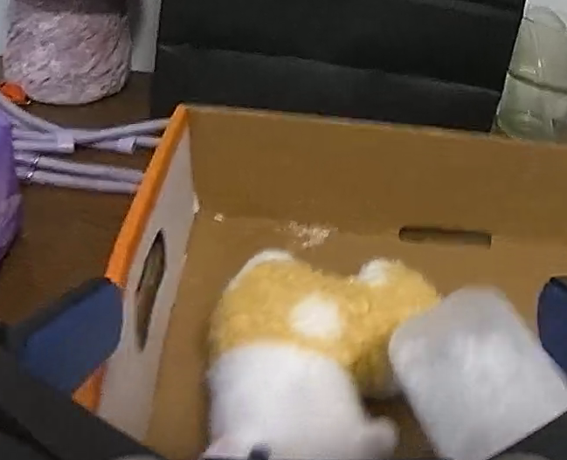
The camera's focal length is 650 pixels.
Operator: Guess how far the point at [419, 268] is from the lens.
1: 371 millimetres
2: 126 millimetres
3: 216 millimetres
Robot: 1
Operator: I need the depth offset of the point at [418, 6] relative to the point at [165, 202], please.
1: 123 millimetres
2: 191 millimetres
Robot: 1
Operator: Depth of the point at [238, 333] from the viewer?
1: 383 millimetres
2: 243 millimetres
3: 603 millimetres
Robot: 2
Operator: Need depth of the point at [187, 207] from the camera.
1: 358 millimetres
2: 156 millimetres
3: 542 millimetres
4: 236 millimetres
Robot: 1
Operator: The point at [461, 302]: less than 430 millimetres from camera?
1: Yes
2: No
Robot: 1
